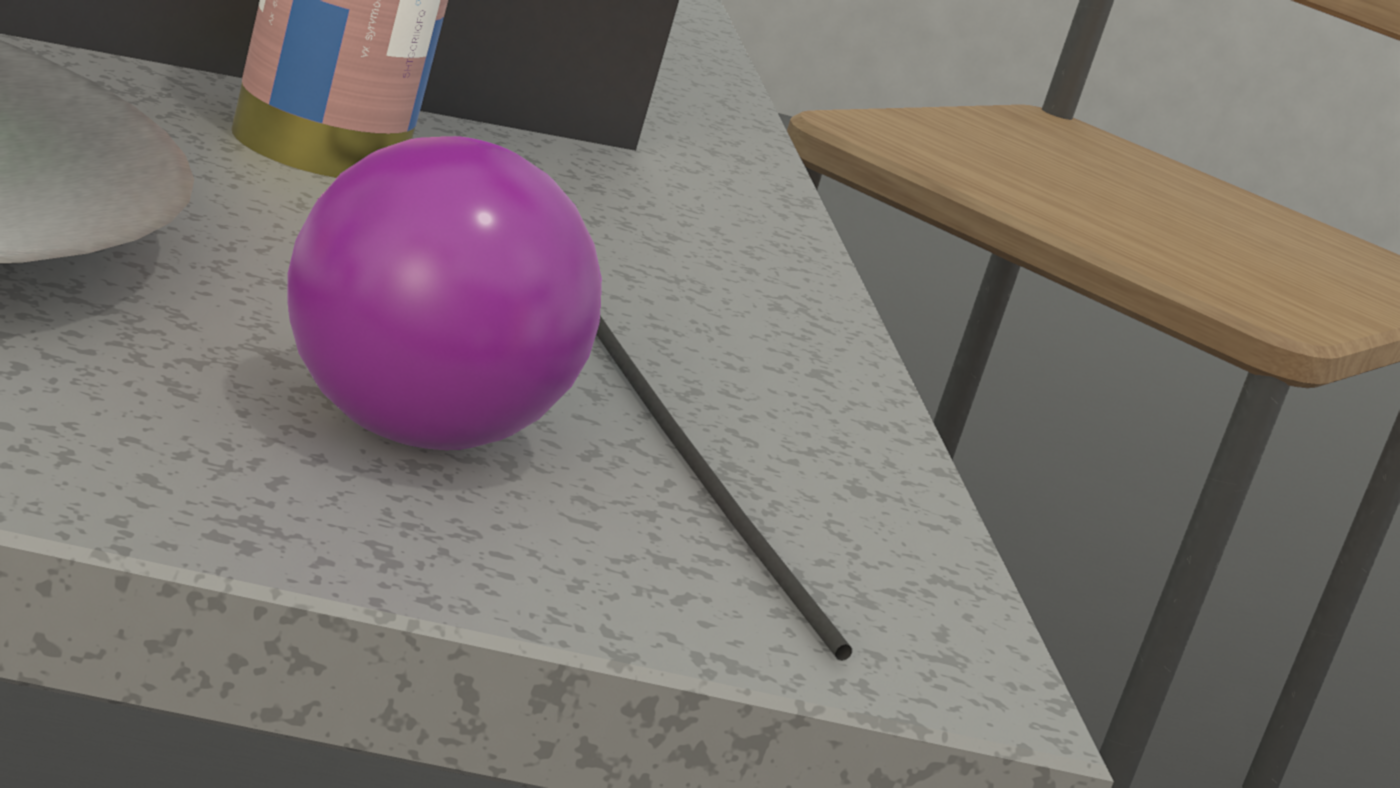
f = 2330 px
Q: I want to know how far point (663, 73) is from the camera.
Options: 36.5 inches | 65.4 inches | 117.0 inches | 20.4 inches
A: 36.5 inches
Q: Distance of point (54, 241) from the lens?
Options: 20.1 inches | 9.4 inches
A: 20.1 inches
Q: Is point (426, 592) more than 30 inches from where the picture was taken?
Options: No | Yes
A: No
Q: Range to the ball at pixel (444, 293)?
Options: 34.4 inches | 122.1 inches | 18.3 inches | 64.8 inches
A: 18.3 inches
